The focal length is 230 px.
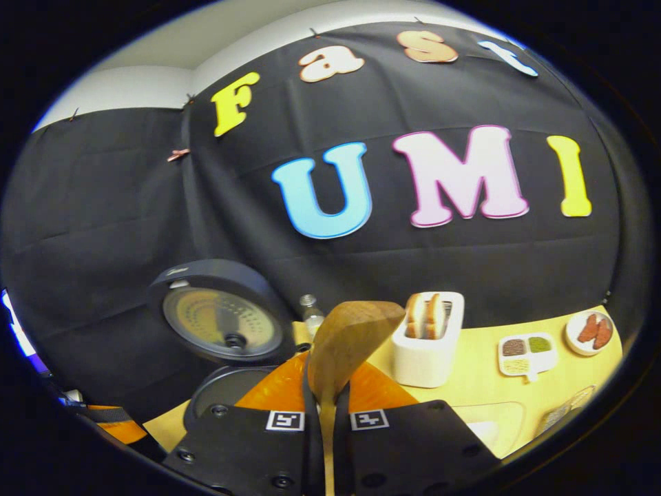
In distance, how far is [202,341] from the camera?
1.138ft

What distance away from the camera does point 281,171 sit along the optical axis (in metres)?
0.71

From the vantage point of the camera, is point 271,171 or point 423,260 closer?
point 423,260

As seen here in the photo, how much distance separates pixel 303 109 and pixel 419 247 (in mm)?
633

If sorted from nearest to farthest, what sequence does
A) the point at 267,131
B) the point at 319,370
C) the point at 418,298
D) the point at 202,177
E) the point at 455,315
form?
1. the point at 319,370
2. the point at 455,315
3. the point at 418,298
4. the point at 267,131
5. the point at 202,177

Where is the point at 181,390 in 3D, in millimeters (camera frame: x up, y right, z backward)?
(-847, -780, -708)

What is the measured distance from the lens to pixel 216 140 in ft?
2.51

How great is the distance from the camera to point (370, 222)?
627 millimetres

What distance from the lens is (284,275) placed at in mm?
798

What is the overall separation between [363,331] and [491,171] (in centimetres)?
63.2

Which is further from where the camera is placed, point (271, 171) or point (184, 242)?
point (184, 242)

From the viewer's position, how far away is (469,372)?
360 mm

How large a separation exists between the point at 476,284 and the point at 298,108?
85.9 centimetres

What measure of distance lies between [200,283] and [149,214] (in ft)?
3.00

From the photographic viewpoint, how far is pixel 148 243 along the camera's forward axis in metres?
0.77

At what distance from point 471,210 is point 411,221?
0.18m

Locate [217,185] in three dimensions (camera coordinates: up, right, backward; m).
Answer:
(0.310, -0.487, -0.830)

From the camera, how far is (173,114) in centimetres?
79.0

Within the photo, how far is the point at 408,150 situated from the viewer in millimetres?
527

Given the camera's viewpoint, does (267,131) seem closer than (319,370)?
No

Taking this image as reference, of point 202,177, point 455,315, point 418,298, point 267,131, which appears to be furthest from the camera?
point 202,177

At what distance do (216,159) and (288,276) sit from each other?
25.80 inches

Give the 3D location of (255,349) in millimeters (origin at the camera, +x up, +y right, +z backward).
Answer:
(-214, -139, -353)
